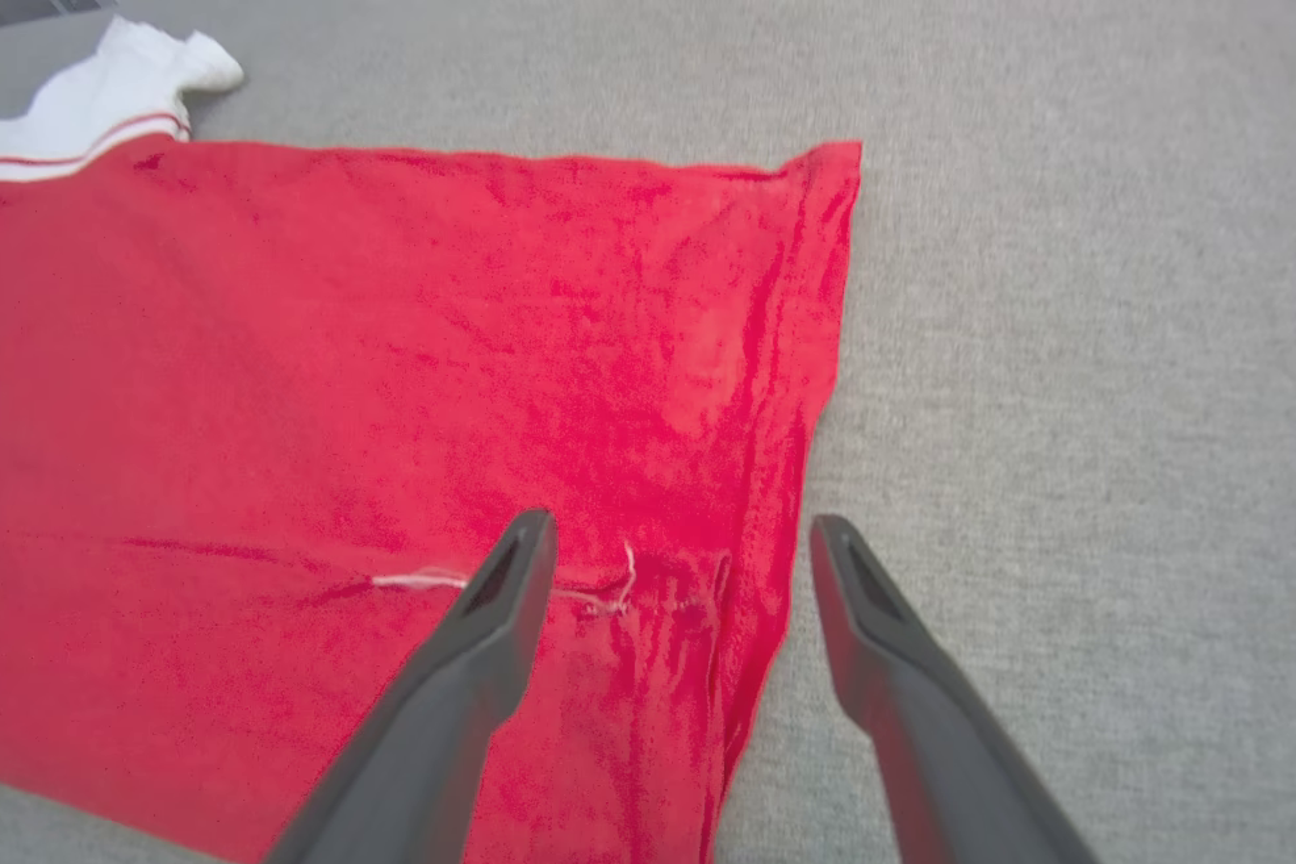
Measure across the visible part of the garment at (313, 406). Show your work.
True size ≈ 23.8 cm
Edge pixels: (240, 862), (355, 150)
Apparent size = √((355 - 240)² + (862 - 150)²) = 721 px
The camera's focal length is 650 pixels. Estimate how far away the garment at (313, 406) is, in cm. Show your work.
Depth = focal length · true size / apparent size = 650 · 23.8 / 721 = 21.5 cm
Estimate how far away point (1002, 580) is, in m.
0.152
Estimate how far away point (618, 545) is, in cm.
16.6
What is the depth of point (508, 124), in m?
0.246
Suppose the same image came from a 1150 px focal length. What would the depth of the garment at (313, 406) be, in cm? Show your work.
Depth = focal length · true size / apparent size = 1150 · 23.8 / 721 = 38.0 cm
